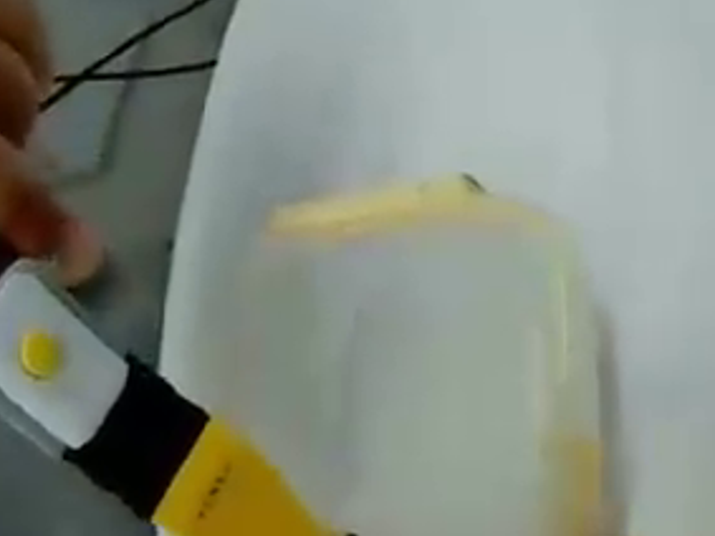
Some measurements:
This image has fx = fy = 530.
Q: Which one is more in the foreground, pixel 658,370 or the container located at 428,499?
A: Pixel 658,370
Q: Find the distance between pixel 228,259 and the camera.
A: About 28.6 centimeters
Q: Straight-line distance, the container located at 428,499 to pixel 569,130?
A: About 15.2 centimeters
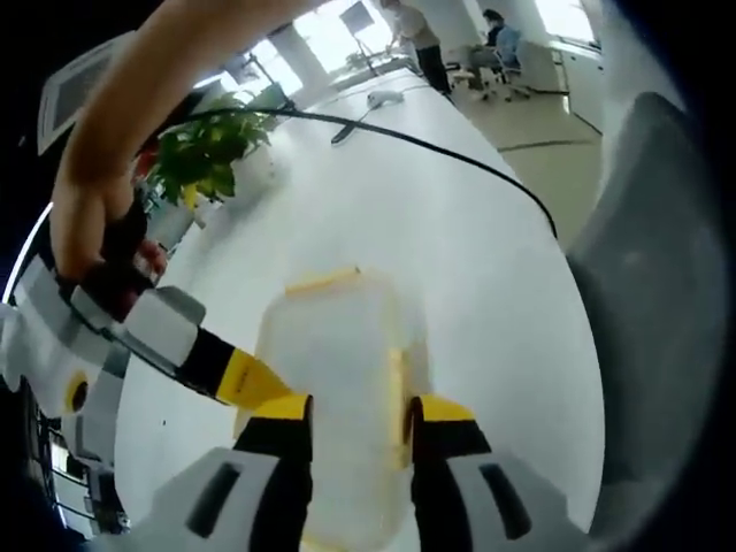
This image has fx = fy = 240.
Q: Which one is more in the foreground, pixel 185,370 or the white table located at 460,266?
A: Pixel 185,370
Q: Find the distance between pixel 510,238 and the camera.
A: About 20.4 centimeters
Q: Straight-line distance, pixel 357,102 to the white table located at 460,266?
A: About 93.1 centimeters
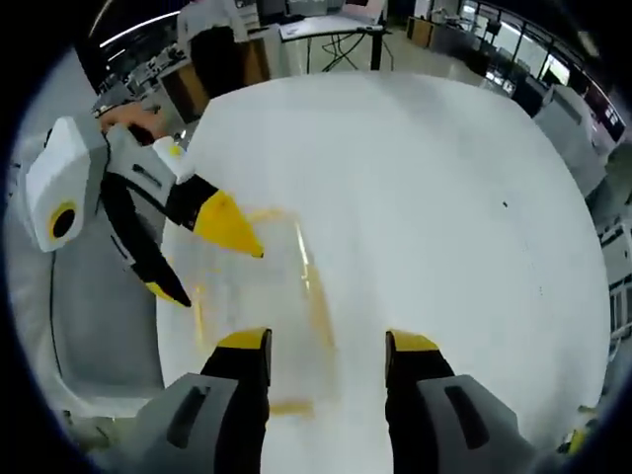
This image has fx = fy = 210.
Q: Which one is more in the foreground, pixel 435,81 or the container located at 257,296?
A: The container located at 257,296
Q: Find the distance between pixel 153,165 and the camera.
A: About 8.2 centimeters
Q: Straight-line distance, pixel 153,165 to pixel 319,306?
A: About 20.5 centimeters
